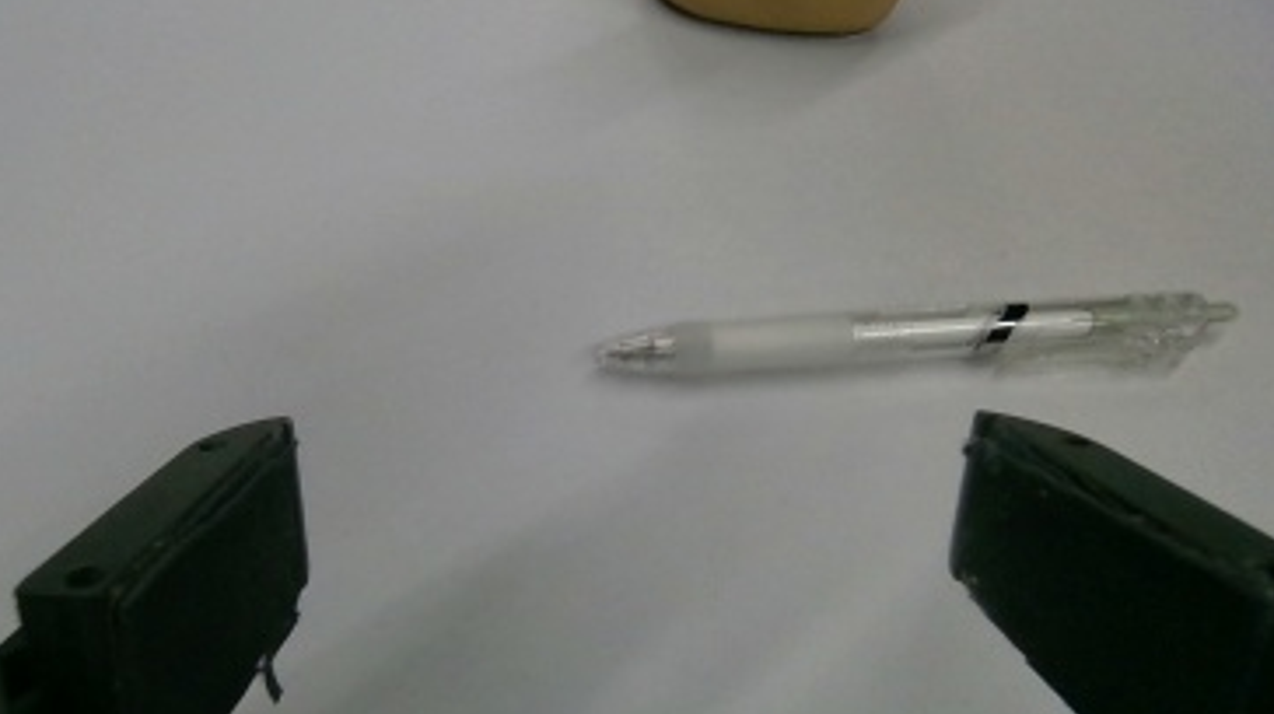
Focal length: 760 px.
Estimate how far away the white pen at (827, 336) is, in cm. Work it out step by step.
True span ≈ 14.5 cm
Endpoints: (610, 340), (1209, 331)
Apparent span = √((1209 - 610)² + (340 - 331)²) = 599 px
Depth = focal length · true span / apparent span = 760 · 14.5 / 599 = 18.4 cm
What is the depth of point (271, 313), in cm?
16.8
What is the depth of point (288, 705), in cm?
12.7
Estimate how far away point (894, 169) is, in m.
0.20
